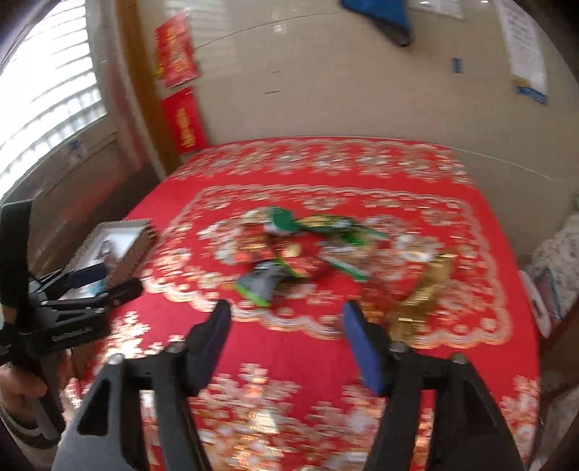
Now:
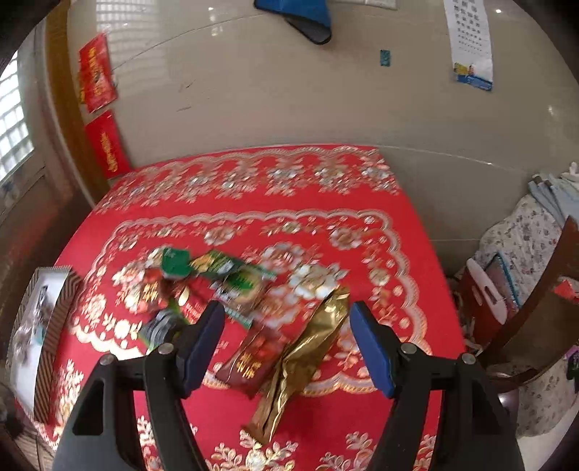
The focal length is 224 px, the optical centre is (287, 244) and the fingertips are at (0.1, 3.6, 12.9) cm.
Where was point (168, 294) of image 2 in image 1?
[274, 247]
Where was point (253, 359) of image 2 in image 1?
[374, 308]
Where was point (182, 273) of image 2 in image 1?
[291, 229]
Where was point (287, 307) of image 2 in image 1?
[396, 267]
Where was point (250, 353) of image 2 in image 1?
[372, 302]
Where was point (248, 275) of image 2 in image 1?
[362, 235]
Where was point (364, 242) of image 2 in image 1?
[452, 223]
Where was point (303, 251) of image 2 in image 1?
[402, 223]
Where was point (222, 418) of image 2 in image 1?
[329, 371]
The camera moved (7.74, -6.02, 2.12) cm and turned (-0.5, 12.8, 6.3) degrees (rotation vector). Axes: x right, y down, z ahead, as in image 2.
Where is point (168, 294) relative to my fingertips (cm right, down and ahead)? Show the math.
In image 1: (274, 247)
Lens distortion: too large to triangulate
Estimated depth: about 26.5 cm
Right of the camera: about -15.9 cm
Down from the camera: about 6.7 cm
Offset = (right, down, depth) - fingertips = (-15.9, 6.7, 26.5) - (0.1, 3.6, 12.9) = (-16.0, 3.1, 13.6) cm
Would closing now pinch that exact spot? no
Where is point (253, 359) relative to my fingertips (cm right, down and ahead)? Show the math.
In image 1: (374, 308)
Lens distortion: too large to triangulate
Estimated depth: about 19.7 cm
Right of the camera: about -3.3 cm
Down from the camera: about 11.3 cm
Offset = (right, down, depth) - fingertips = (-3.3, 11.3, 19.7) - (0.1, 3.6, 12.9) = (-3.4, 7.7, 6.8) cm
Would closing now pinch that exact spot? no
